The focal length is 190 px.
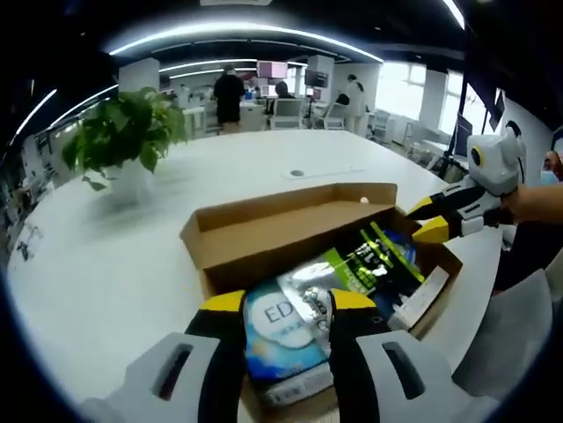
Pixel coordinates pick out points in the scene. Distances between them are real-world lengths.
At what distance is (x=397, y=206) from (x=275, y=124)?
2.582 meters

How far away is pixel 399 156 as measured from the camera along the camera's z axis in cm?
84.3

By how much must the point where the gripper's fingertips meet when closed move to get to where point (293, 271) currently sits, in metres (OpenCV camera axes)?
(0.009, 0.022, 0.084)

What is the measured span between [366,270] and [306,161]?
19.13 inches

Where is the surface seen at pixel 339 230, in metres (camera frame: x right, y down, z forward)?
(0.064, 0.026, 0.224)

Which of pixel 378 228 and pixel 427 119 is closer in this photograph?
pixel 378 228

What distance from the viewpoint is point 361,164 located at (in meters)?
0.653

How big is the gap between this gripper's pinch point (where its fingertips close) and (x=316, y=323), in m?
0.086

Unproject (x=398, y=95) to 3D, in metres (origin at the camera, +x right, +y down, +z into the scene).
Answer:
(3.099, -3.213, 3.823)

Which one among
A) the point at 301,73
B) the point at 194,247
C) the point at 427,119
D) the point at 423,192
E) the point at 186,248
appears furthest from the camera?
the point at 301,73

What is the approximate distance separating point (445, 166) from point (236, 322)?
123.5 centimetres

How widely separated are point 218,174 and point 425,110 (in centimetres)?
522.4

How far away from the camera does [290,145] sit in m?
0.775

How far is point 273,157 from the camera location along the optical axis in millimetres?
646

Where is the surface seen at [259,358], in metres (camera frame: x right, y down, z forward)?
(-0.027, 0.144, 0.137)

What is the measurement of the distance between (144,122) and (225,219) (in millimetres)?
314

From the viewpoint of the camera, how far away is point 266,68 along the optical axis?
256.8 cm

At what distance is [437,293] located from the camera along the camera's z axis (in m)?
0.158

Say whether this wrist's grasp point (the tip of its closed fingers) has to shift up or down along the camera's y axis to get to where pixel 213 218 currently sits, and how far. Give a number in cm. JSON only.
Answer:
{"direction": "up", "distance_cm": 3.5}

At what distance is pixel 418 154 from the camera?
2.053 m

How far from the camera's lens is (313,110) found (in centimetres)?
357.1

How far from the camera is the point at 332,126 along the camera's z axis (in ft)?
10.074

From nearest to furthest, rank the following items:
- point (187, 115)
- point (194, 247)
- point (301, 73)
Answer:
point (194, 247) < point (187, 115) < point (301, 73)

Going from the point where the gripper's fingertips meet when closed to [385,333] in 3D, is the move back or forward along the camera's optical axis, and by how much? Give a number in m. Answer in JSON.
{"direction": "back", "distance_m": 0.068}

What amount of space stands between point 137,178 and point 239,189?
281 millimetres

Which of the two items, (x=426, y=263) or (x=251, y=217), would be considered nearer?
(x=426, y=263)

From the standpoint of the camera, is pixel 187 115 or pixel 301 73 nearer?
pixel 187 115
